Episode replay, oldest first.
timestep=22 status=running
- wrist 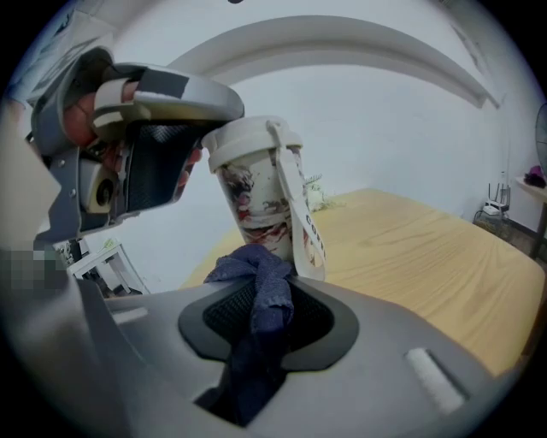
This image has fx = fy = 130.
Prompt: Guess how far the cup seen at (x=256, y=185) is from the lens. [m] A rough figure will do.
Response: 0.08 m

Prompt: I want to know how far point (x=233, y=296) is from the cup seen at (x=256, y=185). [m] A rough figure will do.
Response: 0.07 m

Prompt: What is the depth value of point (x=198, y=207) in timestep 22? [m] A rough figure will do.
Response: 0.59 m

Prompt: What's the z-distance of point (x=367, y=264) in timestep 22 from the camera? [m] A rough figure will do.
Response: 0.16 m

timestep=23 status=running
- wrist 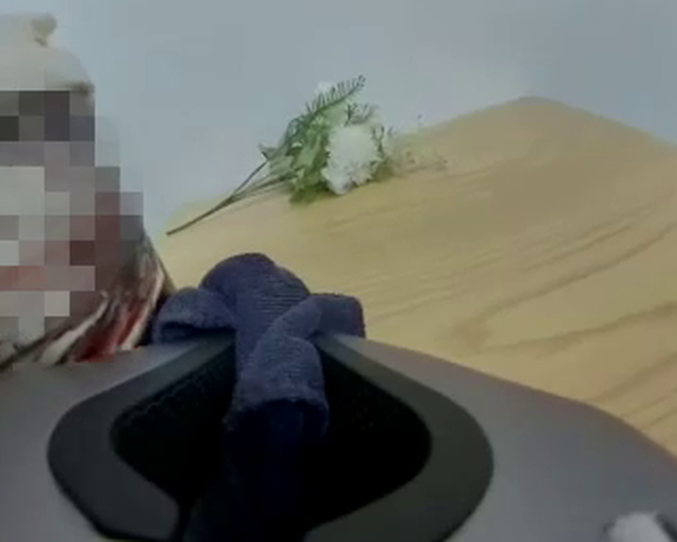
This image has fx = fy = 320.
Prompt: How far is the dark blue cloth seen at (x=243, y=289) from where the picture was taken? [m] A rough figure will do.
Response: 0.11 m

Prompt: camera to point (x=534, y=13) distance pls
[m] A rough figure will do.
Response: 0.33 m

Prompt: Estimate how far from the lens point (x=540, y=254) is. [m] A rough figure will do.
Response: 0.19 m

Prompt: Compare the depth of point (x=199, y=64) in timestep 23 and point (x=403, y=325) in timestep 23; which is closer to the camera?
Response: point (x=403, y=325) in timestep 23

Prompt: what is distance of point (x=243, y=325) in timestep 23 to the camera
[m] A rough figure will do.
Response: 0.10 m

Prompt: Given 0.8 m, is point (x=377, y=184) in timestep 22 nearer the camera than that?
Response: yes

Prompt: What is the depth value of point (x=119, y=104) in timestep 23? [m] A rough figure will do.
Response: 0.39 m

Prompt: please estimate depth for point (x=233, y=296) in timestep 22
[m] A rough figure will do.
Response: 0.07 m

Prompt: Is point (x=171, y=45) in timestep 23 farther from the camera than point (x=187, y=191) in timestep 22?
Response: no

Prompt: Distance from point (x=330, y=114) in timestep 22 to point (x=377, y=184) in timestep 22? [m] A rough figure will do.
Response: 0.36 m

